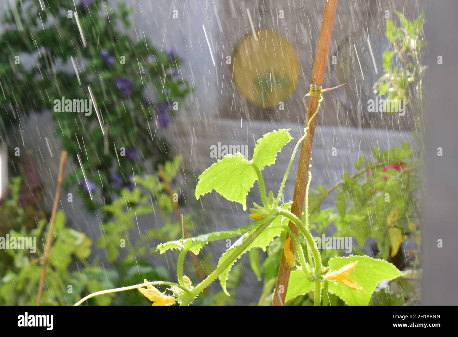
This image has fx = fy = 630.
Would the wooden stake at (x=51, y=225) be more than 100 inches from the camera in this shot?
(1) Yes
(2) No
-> 2
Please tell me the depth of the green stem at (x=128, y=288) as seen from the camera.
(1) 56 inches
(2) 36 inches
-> 2
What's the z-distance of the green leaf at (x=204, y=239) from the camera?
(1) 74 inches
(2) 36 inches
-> 2
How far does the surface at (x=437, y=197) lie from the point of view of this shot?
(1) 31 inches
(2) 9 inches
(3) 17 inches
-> 1
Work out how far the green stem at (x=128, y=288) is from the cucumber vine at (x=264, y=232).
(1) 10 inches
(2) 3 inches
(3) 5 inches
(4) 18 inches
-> 1
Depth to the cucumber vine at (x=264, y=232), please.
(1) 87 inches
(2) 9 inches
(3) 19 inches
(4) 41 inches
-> 4
